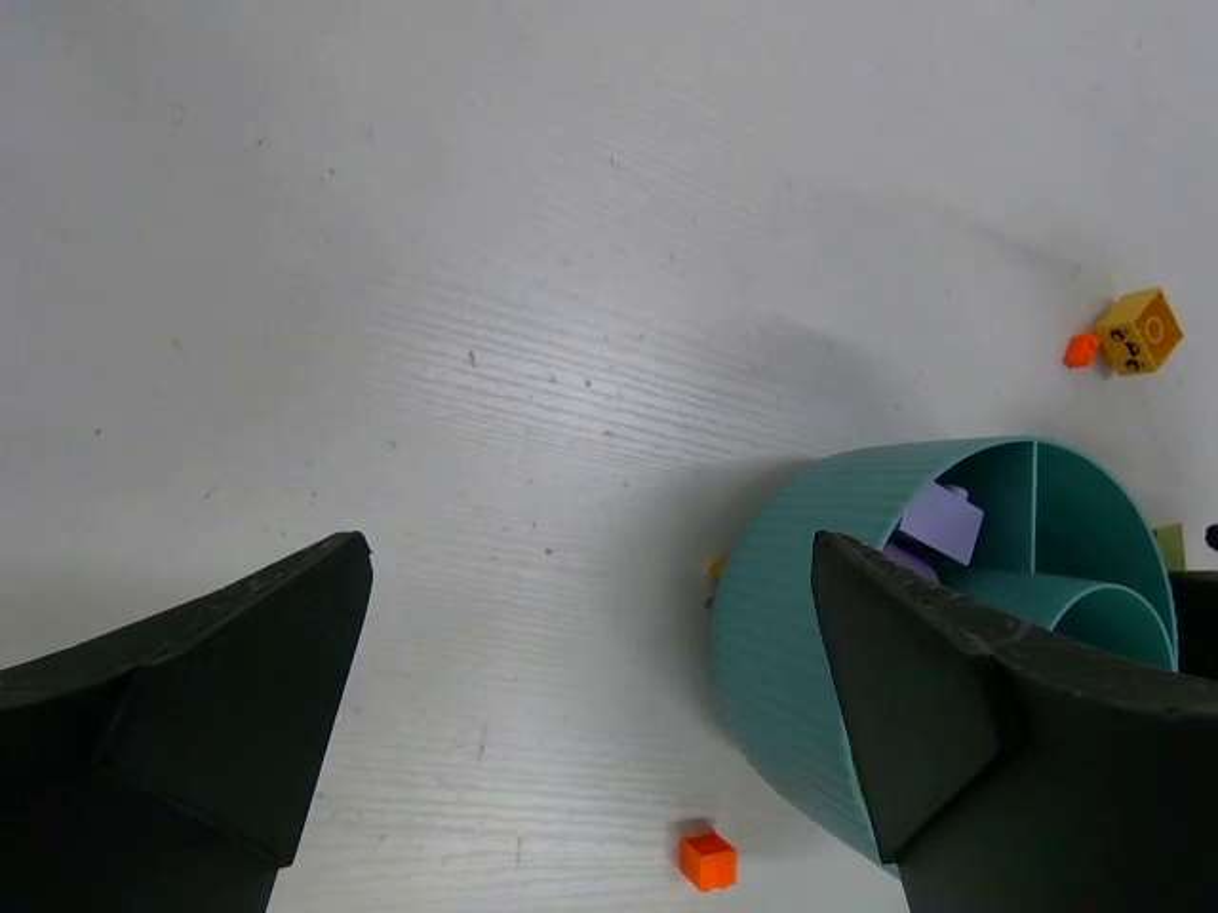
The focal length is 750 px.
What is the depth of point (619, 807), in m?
0.276
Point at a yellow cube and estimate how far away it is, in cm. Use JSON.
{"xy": [1139, 333], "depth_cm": 36.8}
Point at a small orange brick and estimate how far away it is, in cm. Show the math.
Location: (707, 858)
Edge pixels: (678, 860), (737, 860)
Size in pixels = 737 - 678 = 59 px
True size ≈ 2.3 cm
Depth = focal length * true size / size in pixels = 750 * 2.3 / 59 = 29.2 cm
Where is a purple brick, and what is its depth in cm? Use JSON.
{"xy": [942, 524], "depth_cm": 23.0}
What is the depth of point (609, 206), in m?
0.279
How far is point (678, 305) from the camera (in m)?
0.290
